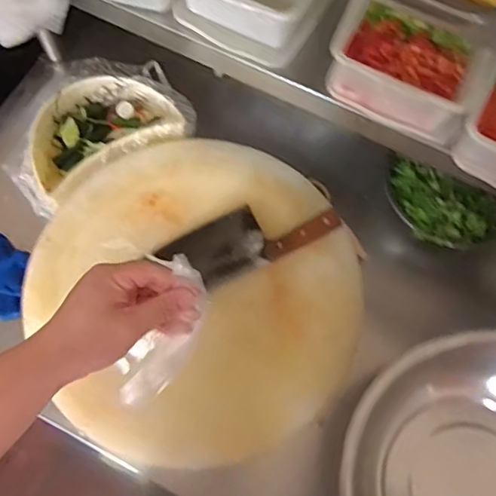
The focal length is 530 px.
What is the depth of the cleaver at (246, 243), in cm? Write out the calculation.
Opposite edges: (153, 255), (341, 221)
Real size ≈ 27.6 cm
Apparent size = √((341 - 153)² + (255 - 221)²) = 191 px
Distance = focal length · real size / apparent size = 530 · 27.6 / 191 = 76.6 cm
